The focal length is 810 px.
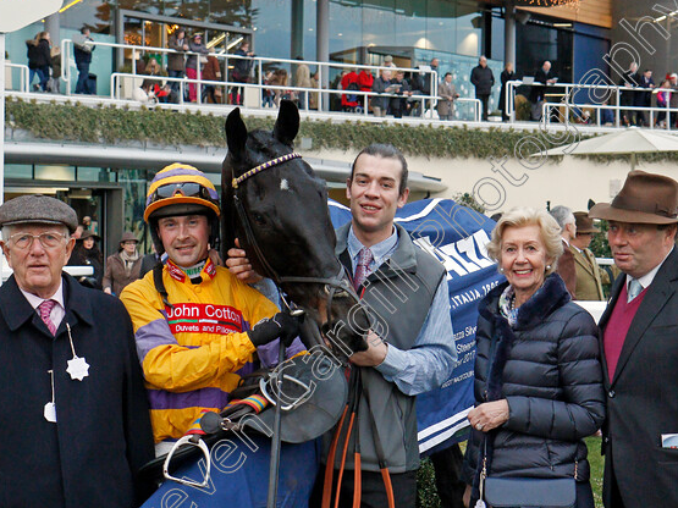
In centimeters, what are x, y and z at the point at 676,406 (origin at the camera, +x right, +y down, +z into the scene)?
(103, 47, 255)

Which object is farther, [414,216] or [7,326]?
[414,216]

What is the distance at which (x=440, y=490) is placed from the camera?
3.60 m

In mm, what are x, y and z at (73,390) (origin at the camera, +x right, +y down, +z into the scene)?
(-747, 384, 2242)

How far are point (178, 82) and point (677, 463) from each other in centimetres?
1473

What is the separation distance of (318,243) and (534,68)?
26.6 meters

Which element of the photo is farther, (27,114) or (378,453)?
(27,114)

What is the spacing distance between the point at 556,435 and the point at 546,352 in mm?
260

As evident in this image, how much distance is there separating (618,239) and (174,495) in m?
1.64

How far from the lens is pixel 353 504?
7.89 ft

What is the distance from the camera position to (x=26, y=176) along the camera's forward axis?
595 inches

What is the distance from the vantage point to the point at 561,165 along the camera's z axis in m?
20.3

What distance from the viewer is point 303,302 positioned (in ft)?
7.18

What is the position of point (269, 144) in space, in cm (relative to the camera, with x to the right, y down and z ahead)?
(-20, -31, 230)

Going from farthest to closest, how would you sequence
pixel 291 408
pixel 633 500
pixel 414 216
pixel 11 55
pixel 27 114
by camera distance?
pixel 11 55, pixel 27 114, pixel 414 216, pixel 633 500, pixel 291 408

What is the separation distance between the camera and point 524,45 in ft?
89.1

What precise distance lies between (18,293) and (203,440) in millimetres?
702

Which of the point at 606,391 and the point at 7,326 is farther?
the point at 606,391

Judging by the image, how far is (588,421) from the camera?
257 centimetres

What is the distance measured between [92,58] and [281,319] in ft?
52.3

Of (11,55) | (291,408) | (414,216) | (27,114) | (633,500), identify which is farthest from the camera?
(11,55)

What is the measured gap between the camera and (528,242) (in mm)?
2725

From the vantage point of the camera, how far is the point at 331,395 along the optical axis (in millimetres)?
2217
